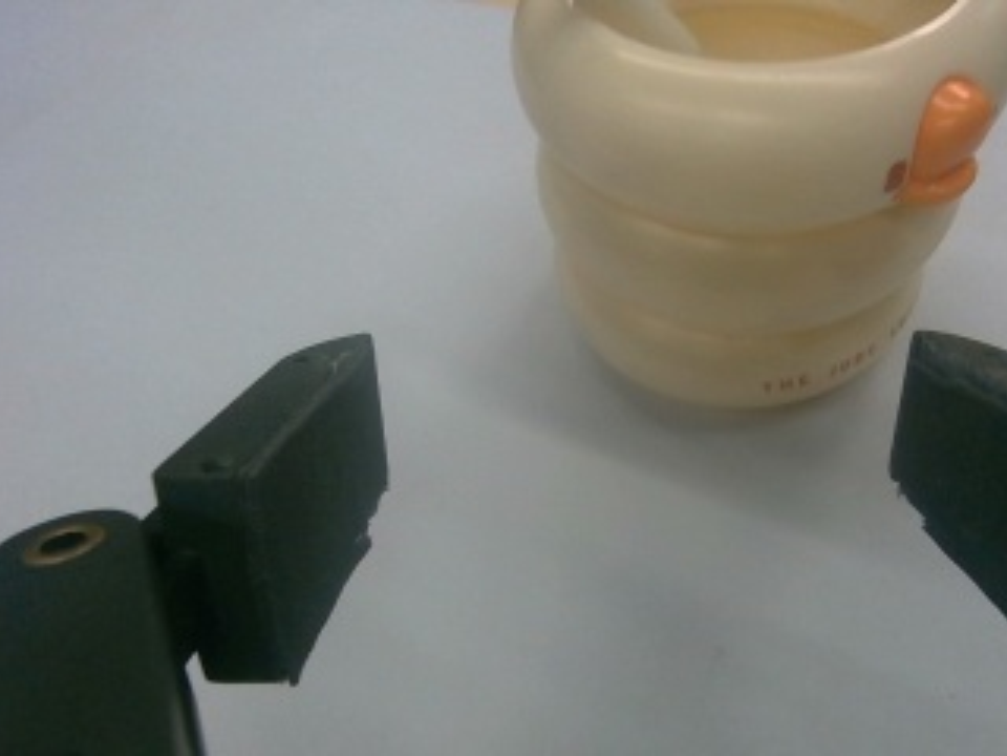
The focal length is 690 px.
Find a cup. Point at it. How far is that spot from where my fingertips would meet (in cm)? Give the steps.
Where the fingertips would meet: at (644, 417), depth ≈ 11.2 cm
Cup: at (756, 165), depth ≈ 11.7 cm
Ahead = object depth - fingertip depth = 11.7 - 11.2 = 0.5 cm
Right of the fingertips ≈ 2.0 cm
Down from the fingertips ≈ -4.3 cm
Distance = sqrt(ahead^2 + right^2 + down^2) = sqrt(0.5^2 + 2.0^2 + (-4.3)^2) = 4.8 cm
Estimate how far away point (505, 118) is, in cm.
27.0
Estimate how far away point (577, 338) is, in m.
0.210
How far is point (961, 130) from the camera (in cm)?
11.4
